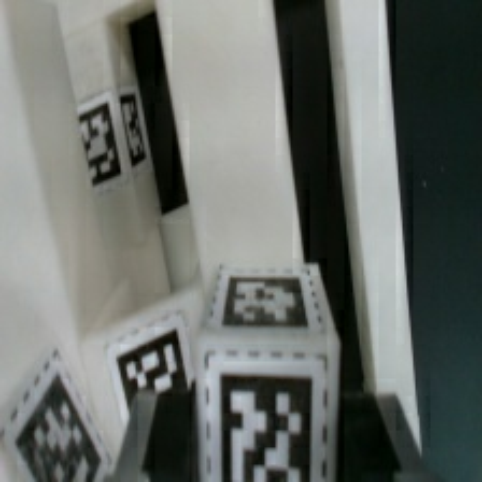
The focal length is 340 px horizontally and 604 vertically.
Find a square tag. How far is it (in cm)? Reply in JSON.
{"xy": [153, 358], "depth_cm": 11.2}
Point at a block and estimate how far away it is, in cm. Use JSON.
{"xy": [50, 433], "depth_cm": 9.7}
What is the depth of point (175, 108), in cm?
9.8
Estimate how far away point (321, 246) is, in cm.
21.3
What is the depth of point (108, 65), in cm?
16.9
